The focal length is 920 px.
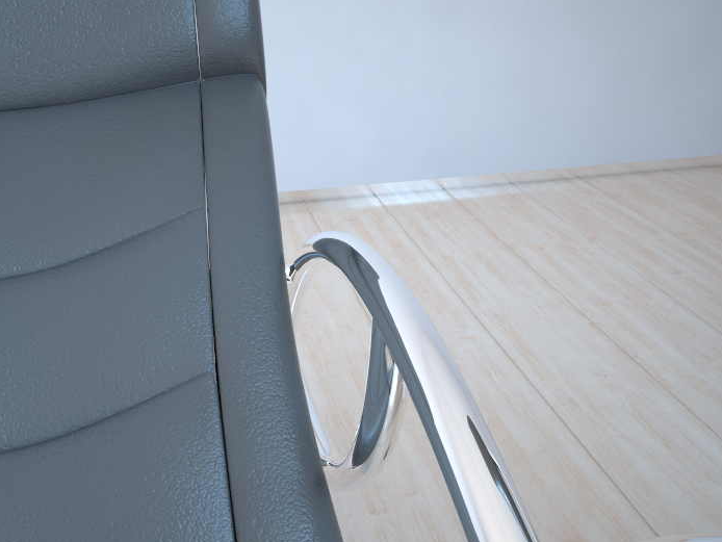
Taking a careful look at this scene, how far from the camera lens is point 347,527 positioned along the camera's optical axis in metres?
1.47

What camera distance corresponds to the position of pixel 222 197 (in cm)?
97

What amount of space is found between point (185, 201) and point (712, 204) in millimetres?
2432

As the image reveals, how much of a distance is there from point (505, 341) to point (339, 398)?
0.44 meters

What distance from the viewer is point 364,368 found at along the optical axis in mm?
1981

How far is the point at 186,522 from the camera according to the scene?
2.51 feet

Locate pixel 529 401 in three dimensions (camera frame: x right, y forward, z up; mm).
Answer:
(331, 1837, -256)

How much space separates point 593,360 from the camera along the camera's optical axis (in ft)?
6.54

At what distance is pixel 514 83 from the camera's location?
10.4 feet

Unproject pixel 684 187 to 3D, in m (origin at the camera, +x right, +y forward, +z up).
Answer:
(1.11, 3.20, 0.29)

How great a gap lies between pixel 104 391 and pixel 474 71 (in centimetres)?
249

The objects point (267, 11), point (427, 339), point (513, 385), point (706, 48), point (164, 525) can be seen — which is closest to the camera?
point (427, 339)

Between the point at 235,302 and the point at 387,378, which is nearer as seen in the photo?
the point at 387,378

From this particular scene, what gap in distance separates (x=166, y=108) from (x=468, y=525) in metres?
0.77

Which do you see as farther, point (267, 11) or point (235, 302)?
point (267, 11)

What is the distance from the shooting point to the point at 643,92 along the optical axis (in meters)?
3.28

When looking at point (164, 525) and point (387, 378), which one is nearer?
point (387, 378)

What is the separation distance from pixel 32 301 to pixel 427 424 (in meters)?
0.54

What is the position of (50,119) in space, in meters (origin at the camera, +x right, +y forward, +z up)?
(-0.37, 1.08, 0.18)

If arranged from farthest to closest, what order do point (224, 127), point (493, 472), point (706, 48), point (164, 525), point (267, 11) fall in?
point (706, 48) → point (267, 11) → point (224, 127) → point (164, 525) → point (493, 472)

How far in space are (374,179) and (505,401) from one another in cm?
148

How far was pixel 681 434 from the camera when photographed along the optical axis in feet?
5.61

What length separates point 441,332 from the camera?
2.15 metres
